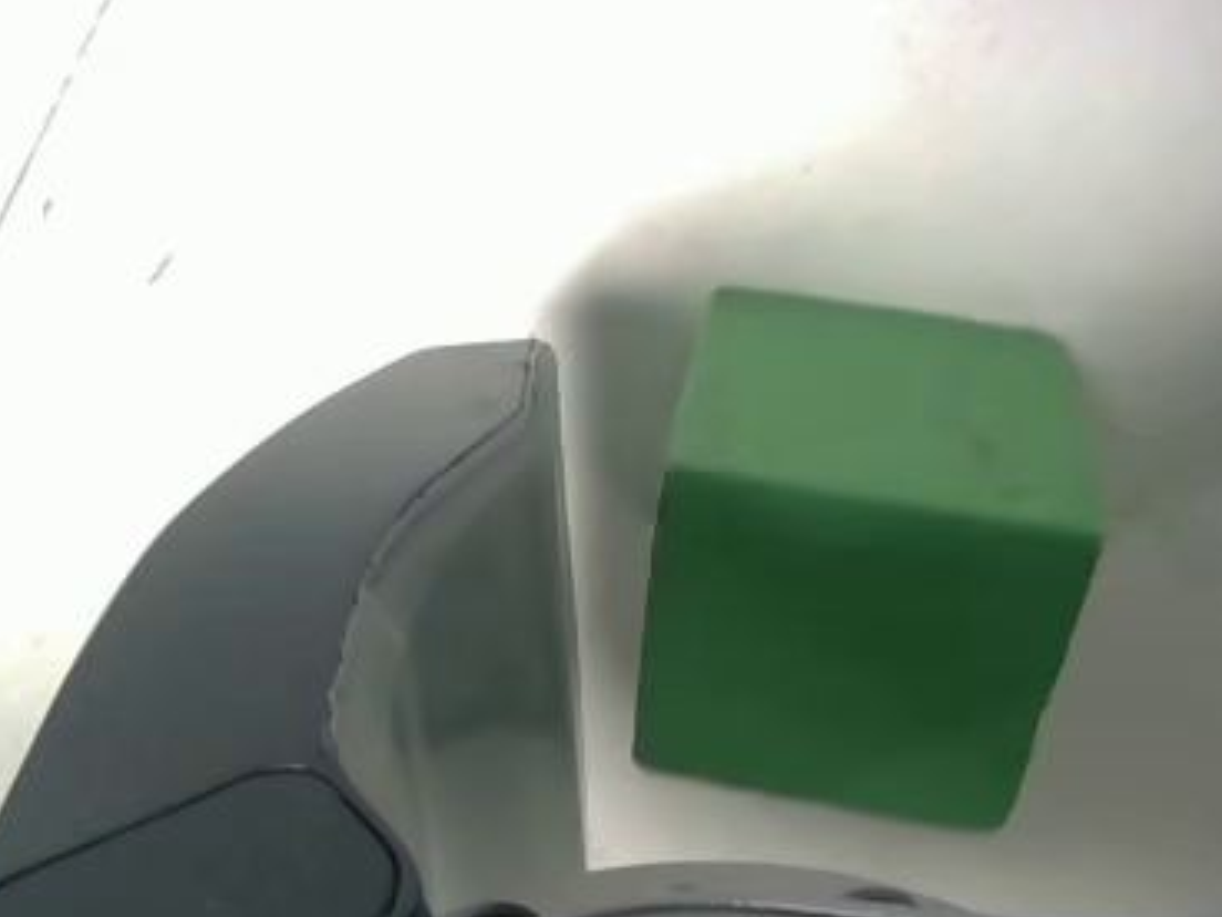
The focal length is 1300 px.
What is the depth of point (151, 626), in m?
0.088
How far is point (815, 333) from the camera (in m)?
0.141
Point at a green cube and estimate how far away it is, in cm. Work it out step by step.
Position in the image: (868, 556)
Endpoints: (654, 525), (1083, 594)
Apparent size = sqrt((1083 - 654)^2 + (594 - 525)^2) = 435 px
True size ≈ 3.9 cm
Depth = focal length * true size / apparent size = 1300 * 3.9 / 435 = 11.7 cm
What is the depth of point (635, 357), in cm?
15.9
